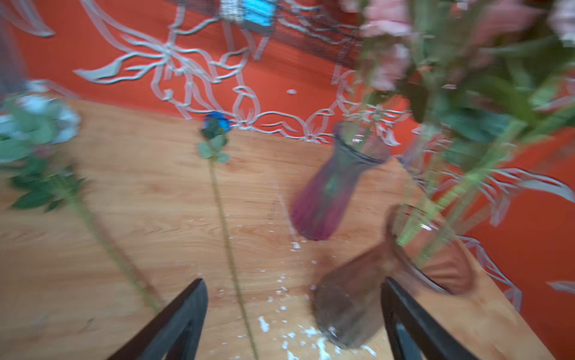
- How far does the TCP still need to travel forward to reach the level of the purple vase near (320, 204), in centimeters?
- Around 25.3cm.
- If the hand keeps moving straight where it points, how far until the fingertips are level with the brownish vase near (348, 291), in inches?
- Around 4.4in.
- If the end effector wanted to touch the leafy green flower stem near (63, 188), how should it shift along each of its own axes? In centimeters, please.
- Left by 36.0cm / down by 7.4cm / forward by 21.2cm.
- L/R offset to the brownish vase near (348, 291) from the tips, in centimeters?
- Right by 7.7cm.
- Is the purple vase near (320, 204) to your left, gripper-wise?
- Nope.
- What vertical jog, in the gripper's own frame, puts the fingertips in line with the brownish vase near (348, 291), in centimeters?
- Down by 16.7cm.
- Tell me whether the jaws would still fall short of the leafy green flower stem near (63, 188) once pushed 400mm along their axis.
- Nope.
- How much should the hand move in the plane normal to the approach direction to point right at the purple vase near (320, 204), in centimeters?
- Right by 5.6cm / down by 13.1cm.
